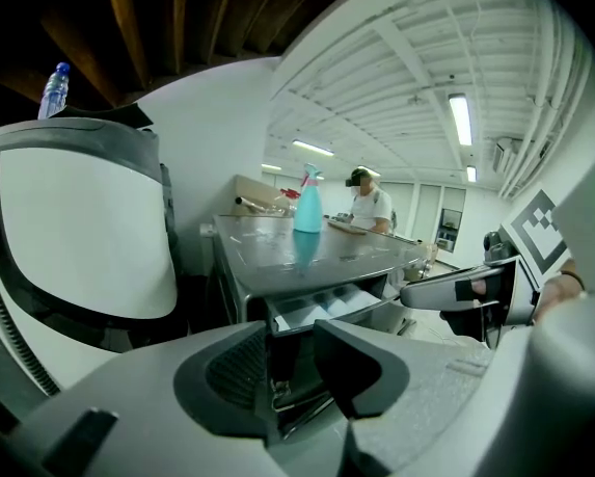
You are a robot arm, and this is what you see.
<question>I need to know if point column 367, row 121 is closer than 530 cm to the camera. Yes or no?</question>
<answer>Yes</answer>
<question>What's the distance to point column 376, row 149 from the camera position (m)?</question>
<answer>3.337 m from the camera.</answer>
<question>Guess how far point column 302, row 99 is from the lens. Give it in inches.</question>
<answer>The camera is 78.7 in from point column 302, row 99.</answer>
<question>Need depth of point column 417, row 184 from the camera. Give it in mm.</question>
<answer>Approximately 4329 mm.</answer>
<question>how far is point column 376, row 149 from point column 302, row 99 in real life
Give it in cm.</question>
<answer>Best guess: 227.1 cm.</answer>
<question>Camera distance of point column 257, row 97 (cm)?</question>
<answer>Somewhere near 125.1 cm.</answer>
